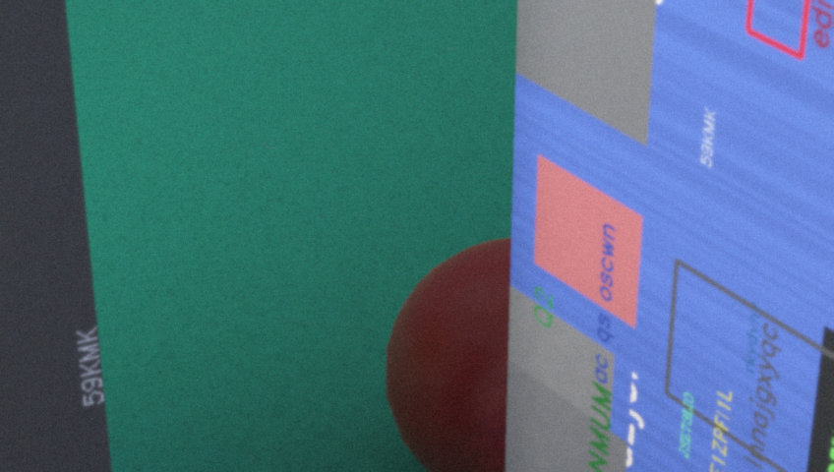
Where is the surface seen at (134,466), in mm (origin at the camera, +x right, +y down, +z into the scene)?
(-63, 52, 486)

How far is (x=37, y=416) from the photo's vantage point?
0.340 metres

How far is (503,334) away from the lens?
442 mm

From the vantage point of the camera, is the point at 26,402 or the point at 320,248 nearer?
the point at 26,402

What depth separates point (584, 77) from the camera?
34.6cm

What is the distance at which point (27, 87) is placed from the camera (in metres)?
0.310

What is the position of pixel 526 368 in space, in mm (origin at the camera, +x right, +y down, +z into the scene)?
(20, 24, 388)

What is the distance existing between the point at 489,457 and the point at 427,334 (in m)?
0.028

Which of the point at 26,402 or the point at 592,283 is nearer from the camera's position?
the point at 26,402

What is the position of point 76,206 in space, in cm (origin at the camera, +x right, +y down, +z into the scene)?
(-5.1, -0.4, 32.4)

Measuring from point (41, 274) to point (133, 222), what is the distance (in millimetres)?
246

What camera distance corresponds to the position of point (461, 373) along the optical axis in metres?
0.443

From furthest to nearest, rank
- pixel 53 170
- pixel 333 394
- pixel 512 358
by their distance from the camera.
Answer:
pixel 333 394
pixel 512 358
pixel 53 170

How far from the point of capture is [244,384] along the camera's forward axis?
51.2 cm

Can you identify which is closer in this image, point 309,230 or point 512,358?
point 512,358

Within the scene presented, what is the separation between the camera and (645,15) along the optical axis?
32.9cm

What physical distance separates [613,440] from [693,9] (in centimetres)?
8.8

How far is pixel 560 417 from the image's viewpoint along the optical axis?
385 mm

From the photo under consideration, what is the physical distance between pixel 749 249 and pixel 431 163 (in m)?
0.274

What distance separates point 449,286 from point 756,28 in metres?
0.155

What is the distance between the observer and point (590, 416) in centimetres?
37.7

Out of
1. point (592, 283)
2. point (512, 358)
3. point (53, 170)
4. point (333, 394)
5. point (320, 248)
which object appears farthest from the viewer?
point (320, 248)

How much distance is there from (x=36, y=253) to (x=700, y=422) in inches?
4.34
